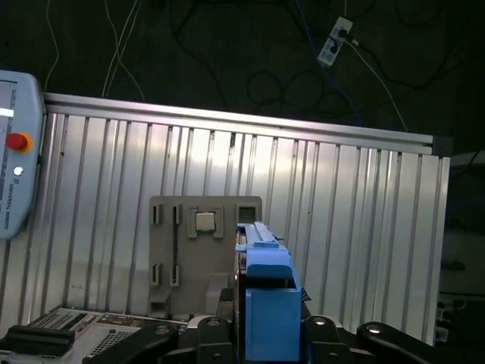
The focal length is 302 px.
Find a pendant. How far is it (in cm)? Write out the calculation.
Location: (11, 164)
Edge pixels: (22, 73), (22, 226)
Apparent size = 226 - 73 = 153 px
Physical size ≈ 27.2 cm
Depth = focal length · physical size / apparent size = 302 · 27.2 / 153 = 53.7 cm
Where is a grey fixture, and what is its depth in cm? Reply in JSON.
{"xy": [198, 255], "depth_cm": 55.3}
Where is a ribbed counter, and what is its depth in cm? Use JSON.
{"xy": [348, 205], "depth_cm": 56.7}
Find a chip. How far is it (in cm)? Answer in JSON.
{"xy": [205, 221], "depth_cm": 54.2}
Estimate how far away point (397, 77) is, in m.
1.41
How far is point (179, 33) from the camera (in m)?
1.42
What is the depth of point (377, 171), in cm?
57.0
